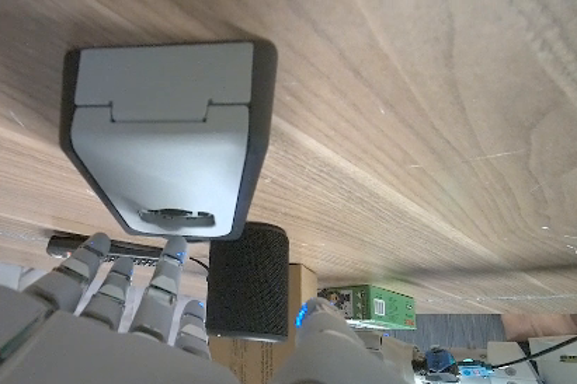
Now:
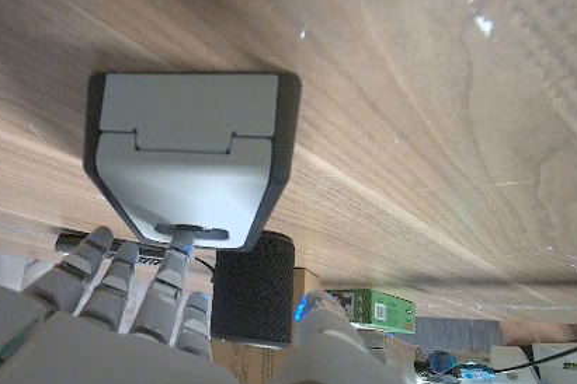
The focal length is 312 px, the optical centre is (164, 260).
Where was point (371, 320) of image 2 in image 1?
[371, 316]
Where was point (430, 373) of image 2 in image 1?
[428, 372]
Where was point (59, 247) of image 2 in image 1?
[51, 249]
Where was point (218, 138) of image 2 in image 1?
[194, 107]
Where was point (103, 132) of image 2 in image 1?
[78, 106]
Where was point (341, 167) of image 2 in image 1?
[329, 145]
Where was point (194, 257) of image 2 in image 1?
[188, 257]
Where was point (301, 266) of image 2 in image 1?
[296, 262]
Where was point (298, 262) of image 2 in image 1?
[293, 257]
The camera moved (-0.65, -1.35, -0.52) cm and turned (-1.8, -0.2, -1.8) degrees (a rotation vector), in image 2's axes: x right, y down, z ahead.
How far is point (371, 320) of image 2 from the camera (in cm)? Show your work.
In image 1: (371, 316)
Lens distortion: small
Without the rotation = (371, 316) rotated by (1.8, 0.2, 1.8) degrees = (370, 313)
Shift in y = 313 − 320 = -7 px, too small to triangulate
Depth by eye ≈ 52.0 cm
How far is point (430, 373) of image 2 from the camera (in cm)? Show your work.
In image 1: (428, 372)
Lens distortion: small, but non-square pixels can throw off triangulation
Depth by eye ≈ 45.9 cm
